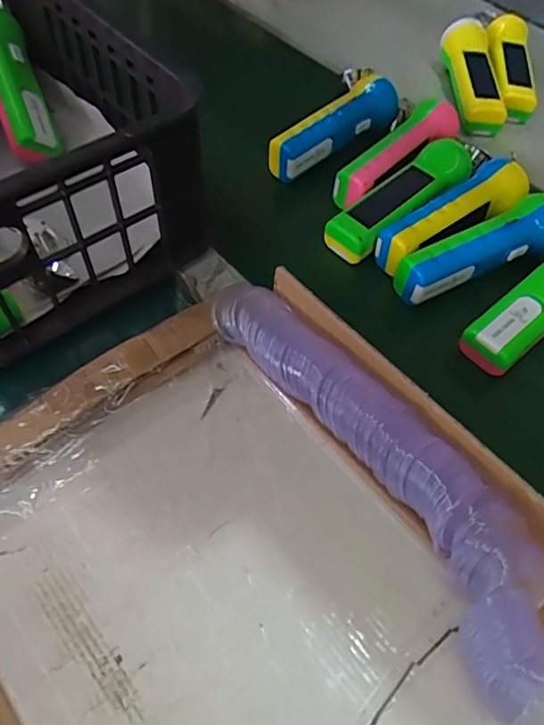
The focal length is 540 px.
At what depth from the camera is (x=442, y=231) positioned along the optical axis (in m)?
0.46

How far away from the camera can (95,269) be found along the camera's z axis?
0.42m

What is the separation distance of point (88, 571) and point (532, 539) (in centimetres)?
25.6

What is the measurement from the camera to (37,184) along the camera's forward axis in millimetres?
323

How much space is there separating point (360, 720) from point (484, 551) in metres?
0.11

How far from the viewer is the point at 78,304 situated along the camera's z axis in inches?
16.66

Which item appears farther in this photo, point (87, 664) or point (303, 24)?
point (303, 24)

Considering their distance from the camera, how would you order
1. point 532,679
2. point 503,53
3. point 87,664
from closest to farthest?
point 532,679 → point 87,664 → point 503,53

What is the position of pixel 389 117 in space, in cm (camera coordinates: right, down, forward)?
(12.9, -27.0, 59.7)

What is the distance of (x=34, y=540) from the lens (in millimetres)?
329

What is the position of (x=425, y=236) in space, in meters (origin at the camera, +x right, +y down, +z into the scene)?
(0.130, -0.107, 0.460)

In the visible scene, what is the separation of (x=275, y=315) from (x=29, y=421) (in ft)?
0.58

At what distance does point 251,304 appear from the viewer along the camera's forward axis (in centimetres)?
39.3

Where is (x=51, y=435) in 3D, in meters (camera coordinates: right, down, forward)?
(-0.143, 0.047, 0.352)

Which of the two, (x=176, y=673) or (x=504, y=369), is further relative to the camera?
(x=504, y=369)

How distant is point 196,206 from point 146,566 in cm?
27.5

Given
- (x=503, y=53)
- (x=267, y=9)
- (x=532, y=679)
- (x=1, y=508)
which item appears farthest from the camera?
(x=267, y=9)

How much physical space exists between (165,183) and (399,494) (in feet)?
0.89

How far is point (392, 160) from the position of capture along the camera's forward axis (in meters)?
0.52

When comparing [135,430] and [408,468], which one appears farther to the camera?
[135,430]

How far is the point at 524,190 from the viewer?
0.50 metres

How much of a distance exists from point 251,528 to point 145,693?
10.3 centimetres

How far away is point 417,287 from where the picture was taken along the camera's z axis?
435 mm
